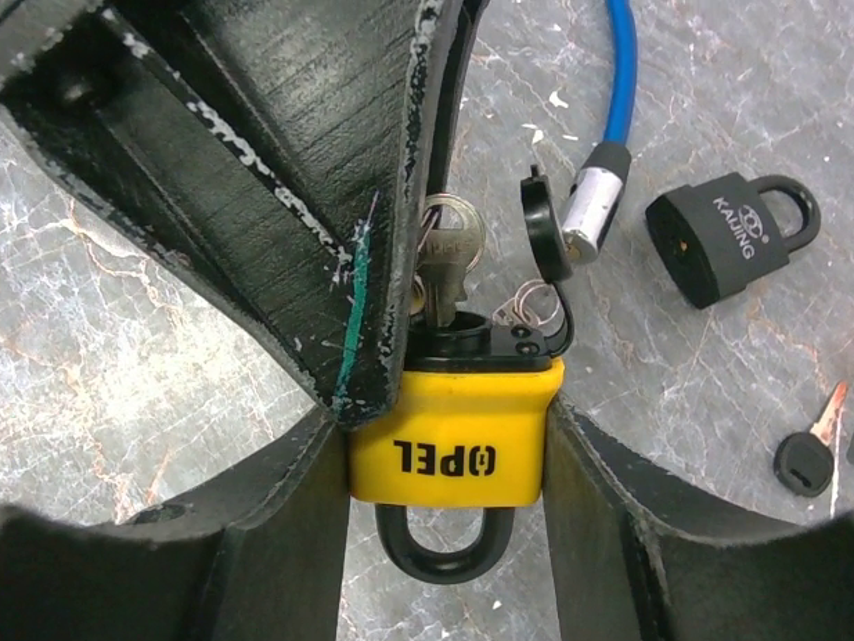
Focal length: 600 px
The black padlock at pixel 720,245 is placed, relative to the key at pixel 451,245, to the right in this shot.
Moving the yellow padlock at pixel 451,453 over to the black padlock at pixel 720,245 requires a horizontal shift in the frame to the right.
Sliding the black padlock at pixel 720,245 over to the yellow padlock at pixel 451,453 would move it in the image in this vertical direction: down.
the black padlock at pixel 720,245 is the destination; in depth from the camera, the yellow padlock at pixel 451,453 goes farther
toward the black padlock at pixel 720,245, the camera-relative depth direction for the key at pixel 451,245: farther
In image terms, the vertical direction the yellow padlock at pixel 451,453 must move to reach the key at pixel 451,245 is up.
